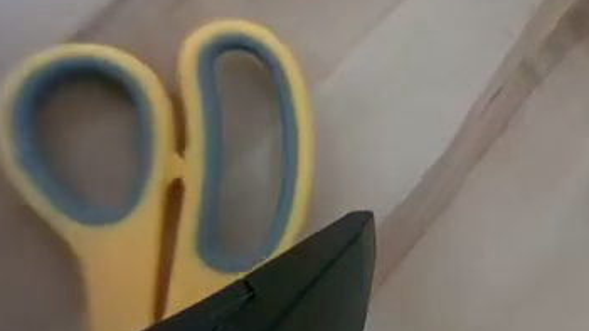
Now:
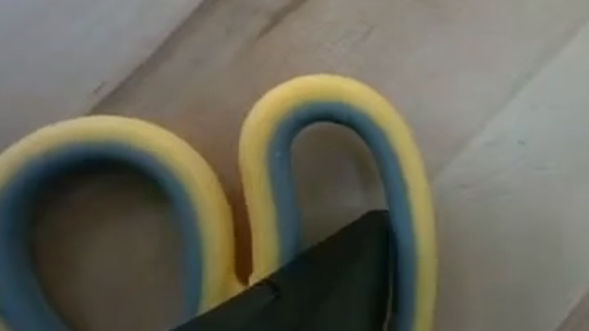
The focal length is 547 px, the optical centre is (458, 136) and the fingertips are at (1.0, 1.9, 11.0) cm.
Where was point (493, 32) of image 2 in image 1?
out of view
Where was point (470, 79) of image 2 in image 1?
[333, 26]
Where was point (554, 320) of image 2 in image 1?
[409, 185]
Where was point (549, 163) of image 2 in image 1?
[395, 82]
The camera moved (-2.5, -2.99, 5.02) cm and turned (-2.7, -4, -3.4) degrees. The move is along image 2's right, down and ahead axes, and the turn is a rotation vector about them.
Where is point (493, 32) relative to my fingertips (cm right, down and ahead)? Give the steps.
Same point in image 1: out of view, so can't triangulate
Depth by eye ~ 10.8 cm
Right of the camera = (x - centre x) * depth / focal length = (493 - 458) * 10.8 / 547 = 0.7 cm
Down from the camera = (y - centre y) * depth / focal length = (32 - 136) * 10.8 / 547 = -2.1 cm
From the fingertips = (right, down, depth) - fingertips = (0.7, -2.1, 10.8) - (1.0, 1.9, 11.0) = (-0.3, -4.0, -0.2) cm
Between the fingers? no
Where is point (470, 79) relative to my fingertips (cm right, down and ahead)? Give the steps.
Same point in image 1: (333, 26)
Lens distortion: small
Corrected for the turn = (333, 26) rotated by (2.7, 4, 3.4) degrees = (379, -6)
Shift in x = 379 - 470 = -91 px
Pixels from centre = 379 - 458 = -79 px
Depth = (focal length * move right - pixels from centre * move ahead) / shift = (547 * (-2.5) - (-79) * 5.02) / (-91) = (-1367.5 - (-396.58)) / (-91) = -970.92 / (-91) = 10.7 cm
Right of the camera = (x - centre x) * depth / focal length = (470 - 458) * 10.7 / 547 = 0.2 cm
Down from the camera = (y - centre y) * depth / focal length = (79 - 136) * 10.7 / 547 = -1.1 cm
From the fingertips = (right, down, depth) - fingertips = (0.2, -1.1, 10.7) - (1.0, 1.9, 11.0) = (-0.8, -3.0, -0.3) cm
Between the fingers? no
